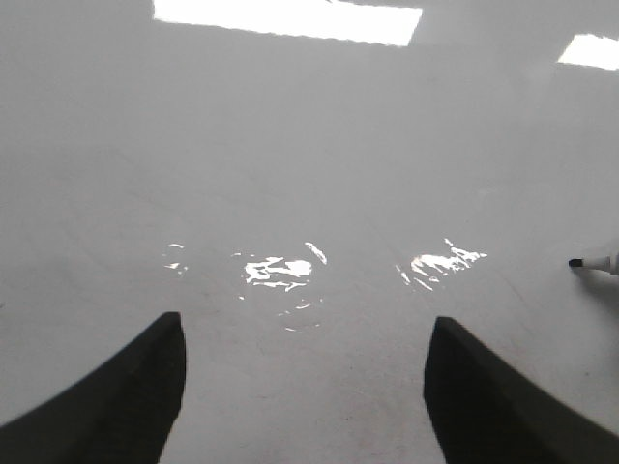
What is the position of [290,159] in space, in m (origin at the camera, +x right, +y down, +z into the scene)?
(-0.010, -0.027, 0.235)

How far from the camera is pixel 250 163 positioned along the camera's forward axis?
22.9 centimetres

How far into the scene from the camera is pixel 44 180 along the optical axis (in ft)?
0.656

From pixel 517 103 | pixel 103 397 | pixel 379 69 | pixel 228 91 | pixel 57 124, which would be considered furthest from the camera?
pixel 517 103

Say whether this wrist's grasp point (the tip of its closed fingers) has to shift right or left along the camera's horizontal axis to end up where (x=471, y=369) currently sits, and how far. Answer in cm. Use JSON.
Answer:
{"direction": "right", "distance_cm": 3.1}

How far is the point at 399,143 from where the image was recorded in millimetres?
255

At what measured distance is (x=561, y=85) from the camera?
0.950 ft

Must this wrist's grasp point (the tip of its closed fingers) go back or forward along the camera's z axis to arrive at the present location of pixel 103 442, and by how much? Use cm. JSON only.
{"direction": "back", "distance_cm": 4.8}

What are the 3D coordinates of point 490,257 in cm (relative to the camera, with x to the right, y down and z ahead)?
(10.1, 2.5, 26.9)

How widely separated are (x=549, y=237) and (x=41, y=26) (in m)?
0.282

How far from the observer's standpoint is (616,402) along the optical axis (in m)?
0.299

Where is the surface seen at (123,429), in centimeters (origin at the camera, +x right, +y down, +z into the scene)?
(-2.9, 3.4, 7.6)

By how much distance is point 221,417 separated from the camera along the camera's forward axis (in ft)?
0.712

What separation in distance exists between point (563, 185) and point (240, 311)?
0.674 feet

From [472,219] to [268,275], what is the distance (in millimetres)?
119

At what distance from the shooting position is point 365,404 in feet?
0.789

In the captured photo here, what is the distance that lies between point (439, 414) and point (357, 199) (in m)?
0.149

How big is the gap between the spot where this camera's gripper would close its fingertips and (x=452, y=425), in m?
0.036

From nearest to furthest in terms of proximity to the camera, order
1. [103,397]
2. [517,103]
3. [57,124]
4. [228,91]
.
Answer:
1. [103,397]
2. [57,124]
3. [228,91]
4. [517,103]

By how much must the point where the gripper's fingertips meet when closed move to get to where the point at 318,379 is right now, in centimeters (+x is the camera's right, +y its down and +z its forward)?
(0.5, 4.8, 11.7)

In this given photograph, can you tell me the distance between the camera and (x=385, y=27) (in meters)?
0.255

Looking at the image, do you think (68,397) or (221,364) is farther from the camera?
(221,364)

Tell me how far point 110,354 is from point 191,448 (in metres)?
0.055

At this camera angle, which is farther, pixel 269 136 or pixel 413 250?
pixel 413 250

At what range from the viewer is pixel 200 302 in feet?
0.716

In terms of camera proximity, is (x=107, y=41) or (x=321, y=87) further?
(x=321, y=87)

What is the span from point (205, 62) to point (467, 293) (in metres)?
0.181
